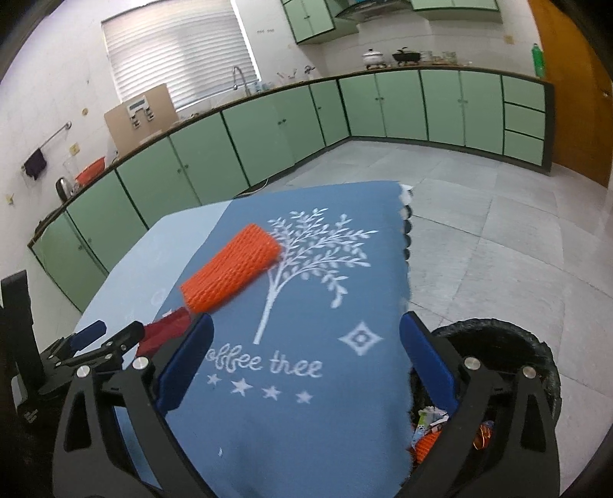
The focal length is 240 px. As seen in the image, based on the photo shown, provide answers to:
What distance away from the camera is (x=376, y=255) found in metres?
0.246

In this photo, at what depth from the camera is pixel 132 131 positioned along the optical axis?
1183 millimetres

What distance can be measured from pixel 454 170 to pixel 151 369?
1.790 m

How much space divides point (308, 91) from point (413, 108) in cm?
97.2

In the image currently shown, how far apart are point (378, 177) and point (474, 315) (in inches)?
45.34

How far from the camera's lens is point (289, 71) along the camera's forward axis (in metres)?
2.085

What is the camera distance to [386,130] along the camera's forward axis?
2.002m

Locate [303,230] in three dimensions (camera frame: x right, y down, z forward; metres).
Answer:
(-0.005, -0.029, 0.321)

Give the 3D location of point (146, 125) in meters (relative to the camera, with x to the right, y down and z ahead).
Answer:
(-1.180, -0.919, 1.241)

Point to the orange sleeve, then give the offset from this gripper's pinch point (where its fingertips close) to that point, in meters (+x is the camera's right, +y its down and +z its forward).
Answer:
[232, 268], offset (-0.088, -0.016, 0.131)

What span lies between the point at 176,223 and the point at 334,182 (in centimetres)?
132.1

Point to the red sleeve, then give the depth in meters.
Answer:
[165,331], 0.221 meters

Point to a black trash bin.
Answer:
[536, 356]

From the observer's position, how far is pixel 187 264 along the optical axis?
0.337 meters

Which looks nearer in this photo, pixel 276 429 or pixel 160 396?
pixel 160 396

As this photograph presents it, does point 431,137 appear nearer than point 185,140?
No

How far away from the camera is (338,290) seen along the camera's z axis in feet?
0.737

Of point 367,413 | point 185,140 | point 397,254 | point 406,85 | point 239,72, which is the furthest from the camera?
point 239,72

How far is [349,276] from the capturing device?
0.771 ft

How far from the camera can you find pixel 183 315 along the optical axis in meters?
0.236
